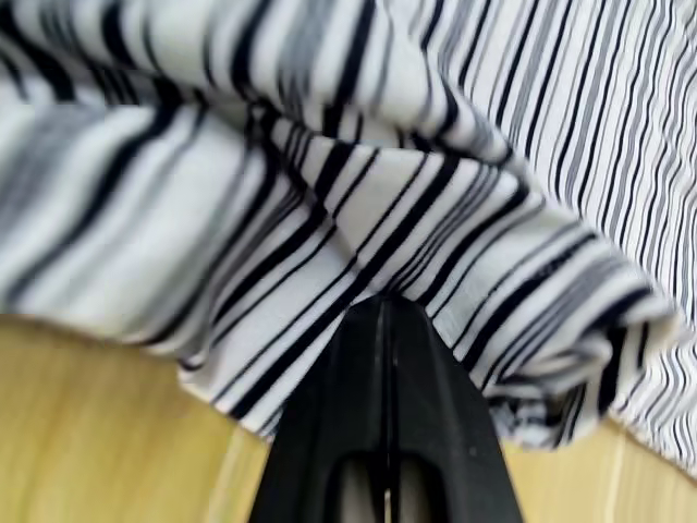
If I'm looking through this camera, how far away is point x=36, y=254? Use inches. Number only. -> 3.1
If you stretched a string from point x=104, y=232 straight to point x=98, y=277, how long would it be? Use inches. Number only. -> 0.4
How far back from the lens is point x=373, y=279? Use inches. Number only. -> 3.5
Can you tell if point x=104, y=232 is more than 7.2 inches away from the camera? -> Nope.
